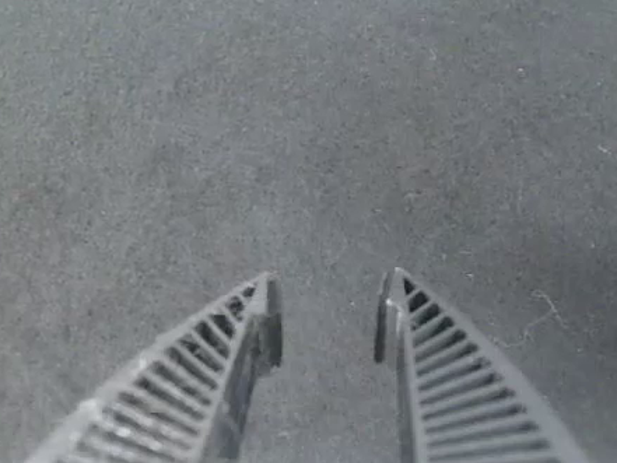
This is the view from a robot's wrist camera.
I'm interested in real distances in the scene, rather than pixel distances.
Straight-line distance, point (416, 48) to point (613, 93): 0.058 m.
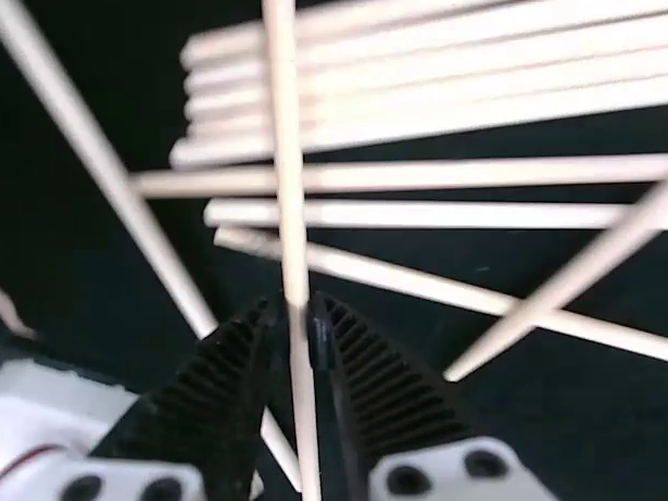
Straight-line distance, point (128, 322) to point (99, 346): 0.016 m.
